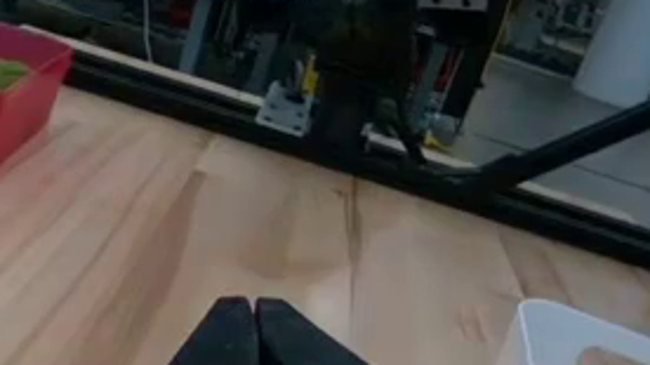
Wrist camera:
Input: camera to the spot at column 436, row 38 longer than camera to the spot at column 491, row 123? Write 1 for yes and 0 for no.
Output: 0
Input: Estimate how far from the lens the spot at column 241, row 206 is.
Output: approx. 596 mm
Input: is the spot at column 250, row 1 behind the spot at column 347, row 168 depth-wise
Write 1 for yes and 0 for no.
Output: 0
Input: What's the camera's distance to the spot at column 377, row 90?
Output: approx. 738 mm
